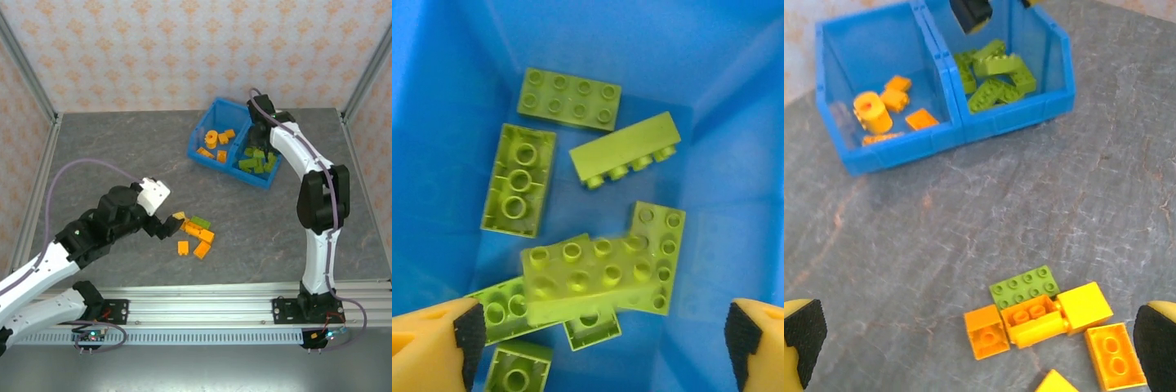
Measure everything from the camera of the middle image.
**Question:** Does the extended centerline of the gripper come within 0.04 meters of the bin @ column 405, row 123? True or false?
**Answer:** false

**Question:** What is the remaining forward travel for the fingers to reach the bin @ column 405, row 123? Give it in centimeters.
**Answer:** 4.0 centimeters

